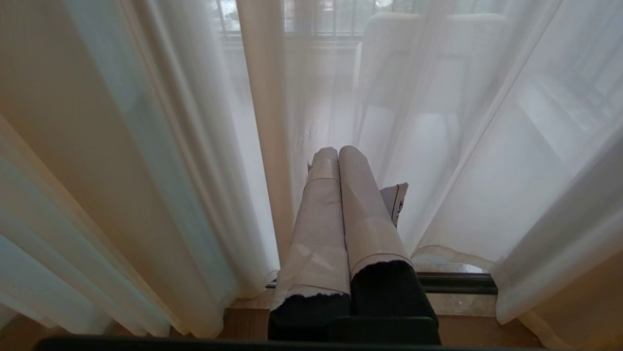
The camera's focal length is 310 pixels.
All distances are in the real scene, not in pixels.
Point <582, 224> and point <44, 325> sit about 62 inches from each other.
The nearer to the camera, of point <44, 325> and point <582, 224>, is point <582, 224>.
